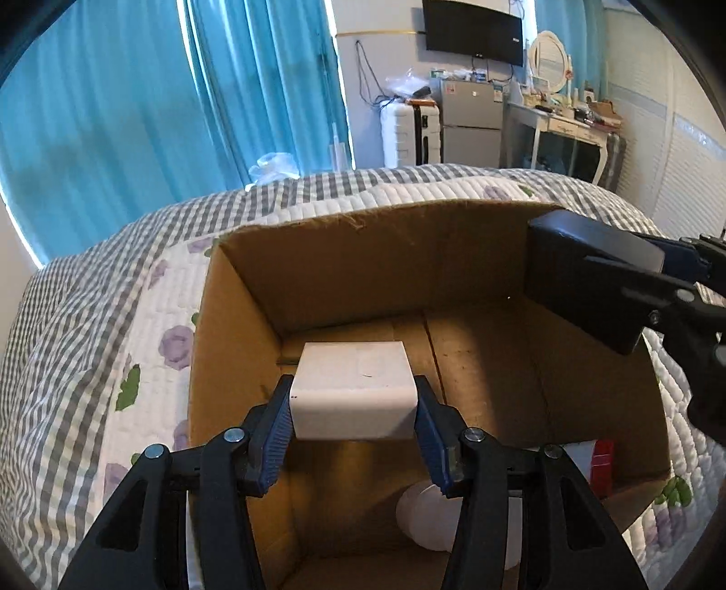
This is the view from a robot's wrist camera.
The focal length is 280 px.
Which one is closer to the lens, the spot at pixel (219, 319) or the spot at pixel (470, 511), in this image?
the spot at pixel (470, 511)

What is the direct line distance between the spot at pixel (470, 511) and the spot at pixel (264, 348), in mm?
145 millimetres

Distance of the spot at pixel (264, 348) from the lens, in mm?
164 millimetres

If I'm looking through this camera, how far away is the spot at pixel (394, 110), in mm?
1167 millimetres

